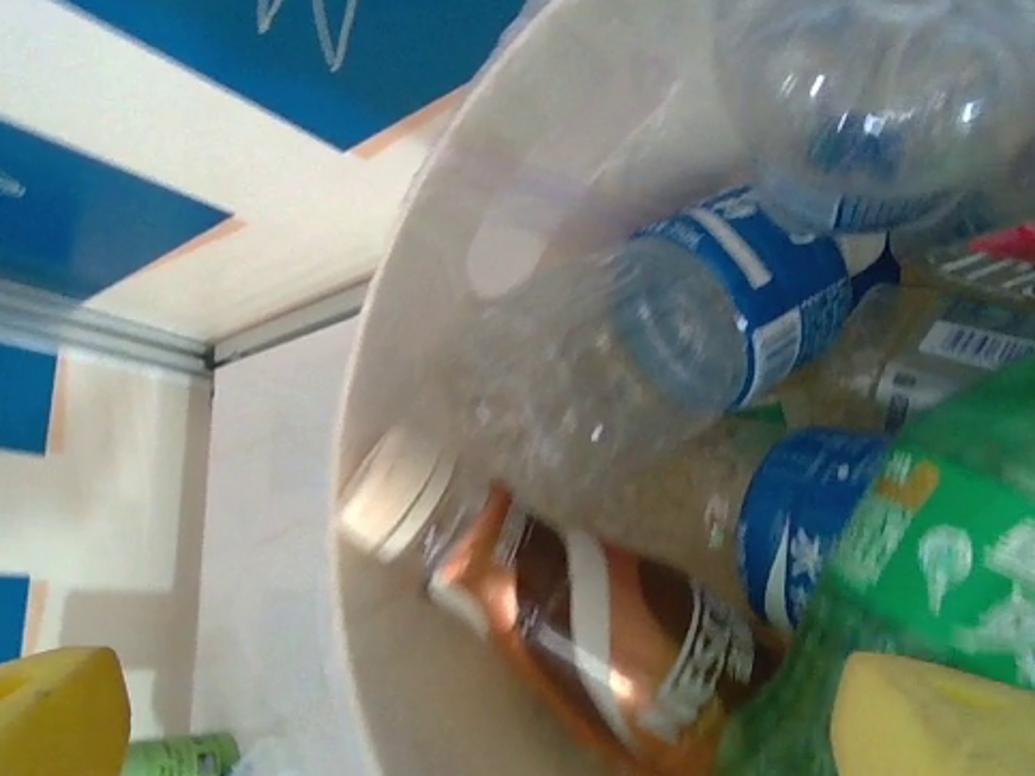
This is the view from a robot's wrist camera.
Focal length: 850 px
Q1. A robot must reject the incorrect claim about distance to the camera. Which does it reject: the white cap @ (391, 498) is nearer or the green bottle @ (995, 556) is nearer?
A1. the white cap is nearer

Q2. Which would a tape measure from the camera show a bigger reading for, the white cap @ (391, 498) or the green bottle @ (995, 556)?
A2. the white cap

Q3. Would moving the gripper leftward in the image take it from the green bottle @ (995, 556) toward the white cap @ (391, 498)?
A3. yes

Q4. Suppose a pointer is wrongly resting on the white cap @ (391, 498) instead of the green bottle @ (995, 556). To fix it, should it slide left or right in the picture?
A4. right

